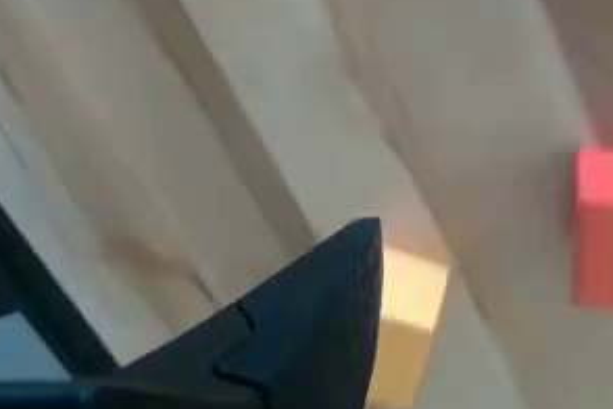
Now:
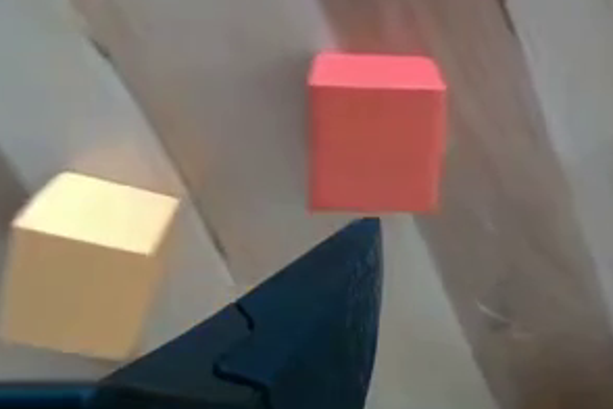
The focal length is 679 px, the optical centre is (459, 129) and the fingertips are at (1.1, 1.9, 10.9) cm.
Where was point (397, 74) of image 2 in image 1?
out of view
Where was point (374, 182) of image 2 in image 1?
out of view
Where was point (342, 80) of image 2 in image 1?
[602, 177]
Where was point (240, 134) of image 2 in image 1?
[508, 222]
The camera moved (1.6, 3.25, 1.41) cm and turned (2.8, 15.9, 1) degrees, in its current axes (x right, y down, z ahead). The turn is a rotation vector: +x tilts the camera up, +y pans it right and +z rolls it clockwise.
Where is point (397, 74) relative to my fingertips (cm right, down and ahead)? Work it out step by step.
Same point in image 1: out of view, so can't triangulate
Estimated depth ≈ 15.2 cm
Right of the camera = (x − centre x) × depth / focal length = (397 − 459) × 15.2 / 679 = -1.4 cm
Down from the camera = (y − centre y) × depth / focal length = (74 − 129) × 15.2 / 679 = -1.2 cm
From the fingertips = (right, down, depth) − fingertips = (-1.4, -1.2, 15.2) − (1.1, 1.9, 10.9) = (-2.5, -3.1, 4.3) cm
Is that point where the fingertips would close? no
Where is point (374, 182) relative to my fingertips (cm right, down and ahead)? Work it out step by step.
Same point in image 1: out of view, so can't triangulate
Estimated depth ≈ 14.8 cm
Right of the camera = (x − centre x) × depth / focal length = (374 − 459) × 14.8 / 679 = -1.9 cm
Down from the camera = (y − centre y) × depth / focal length = (182 − 129) × 14.8 / 679 = 1.2 cm
From the fingertips = (right, down, depth) − fingertips = (-1.9, 1.2, 14.8) − (1.1, 1.9, 10.9) = (-3.0, -0.7, 3.9) cm
Is that point where the fingertips would close? no
